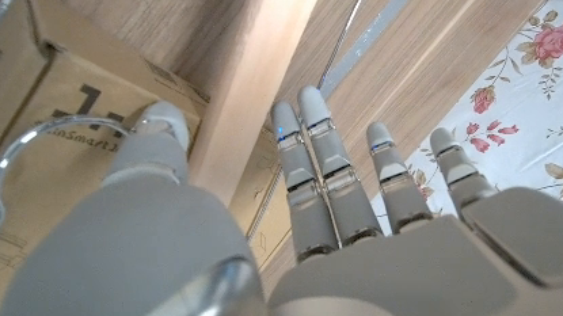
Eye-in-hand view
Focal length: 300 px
In camera coordinates, the package at (40,209) has a depth of 14.2 cm.
Point (415,42) sits 32.2 cm from the camera.
Of point (347,133) and point (120,11), the lower depth value goes to point (120,11).
In the real scene, the package at (40,209) and point (120,11) are separated by 9.9 cm, point to point.
The distance from the camera to point (84,124) is 13.0 cm.
The range from the camera to point (50,115) is 12.3 cm.
The range from the camera to point (326,98) is 29.7 cm.
Point (159,48) lies at roughly 19.7 cm from the camera.
